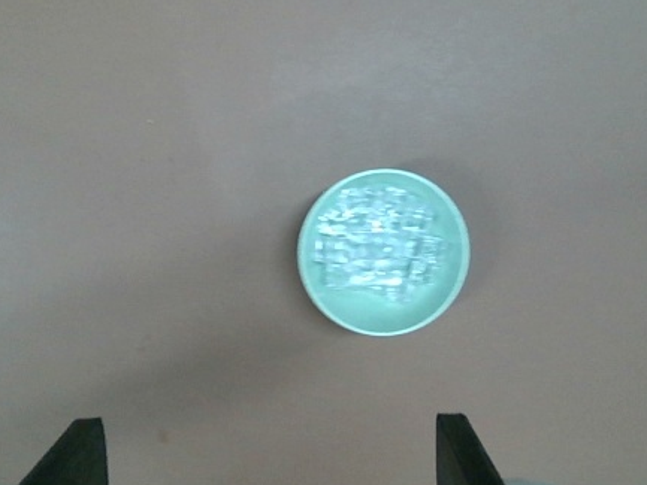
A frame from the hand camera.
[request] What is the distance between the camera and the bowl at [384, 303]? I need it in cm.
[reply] Approximately 49.8 centimetres.
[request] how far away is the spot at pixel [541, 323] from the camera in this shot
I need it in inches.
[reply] Its depth is about 20.9 inches.
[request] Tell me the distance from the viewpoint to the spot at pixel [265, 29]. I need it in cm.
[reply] Somewhere near 48.5 centimetres.
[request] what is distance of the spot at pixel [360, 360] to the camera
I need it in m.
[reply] The spot at pixel [360, 360] sits about 0.529 metres away.
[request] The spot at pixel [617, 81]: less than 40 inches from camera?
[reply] Yes.
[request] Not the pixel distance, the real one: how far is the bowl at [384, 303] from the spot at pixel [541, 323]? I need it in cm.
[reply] 15.1 centimetres
